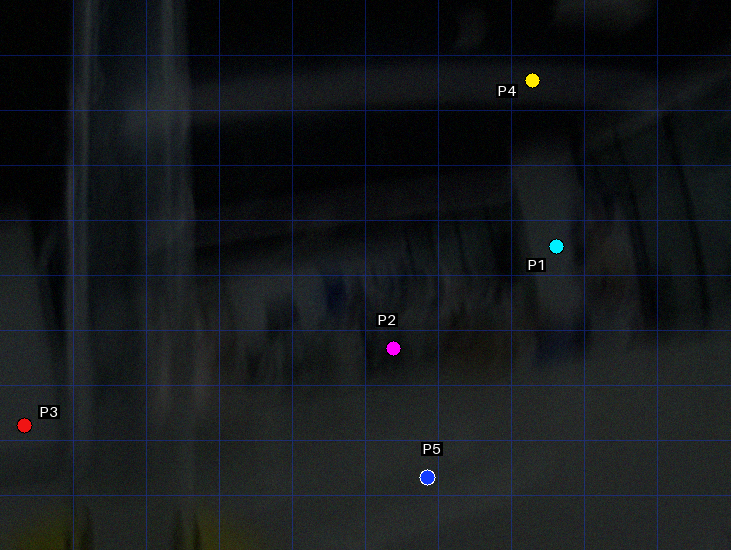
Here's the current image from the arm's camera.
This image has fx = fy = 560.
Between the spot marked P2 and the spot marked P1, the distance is 2.38 metres.
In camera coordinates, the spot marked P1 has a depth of 6.56 metres.
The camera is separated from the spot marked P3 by 4.08 metres.
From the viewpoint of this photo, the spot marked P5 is 3.14 metres away.
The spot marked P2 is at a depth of 6.50 metres.
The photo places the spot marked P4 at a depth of 4.73 metres.
